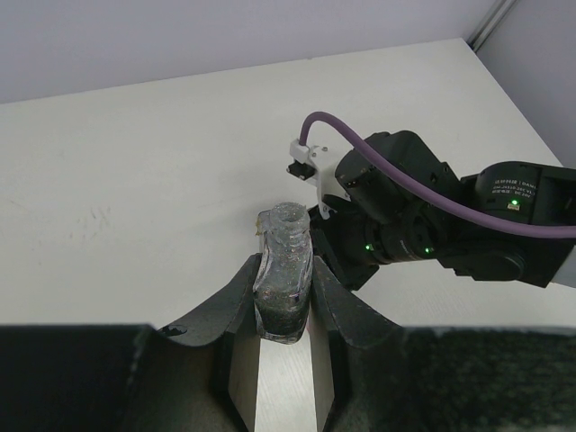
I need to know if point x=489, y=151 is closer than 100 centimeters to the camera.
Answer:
Yes.
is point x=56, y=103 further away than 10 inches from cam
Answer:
Yes.
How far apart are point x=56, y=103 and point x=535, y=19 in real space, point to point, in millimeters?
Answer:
roughly 903 millimeters
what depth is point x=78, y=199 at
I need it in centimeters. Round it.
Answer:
Close to 48 centimeters.
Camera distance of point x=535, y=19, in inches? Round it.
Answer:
28 inches from the camera.
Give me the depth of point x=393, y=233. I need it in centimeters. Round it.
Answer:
31 centimeters, roughly.
